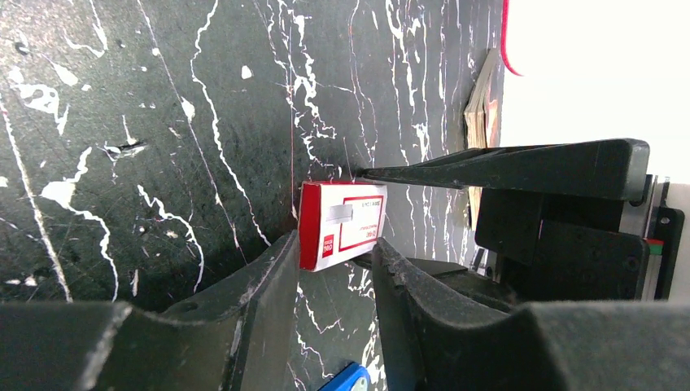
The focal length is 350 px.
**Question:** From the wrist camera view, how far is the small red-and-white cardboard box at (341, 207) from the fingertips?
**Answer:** It measures 23 millimeters.

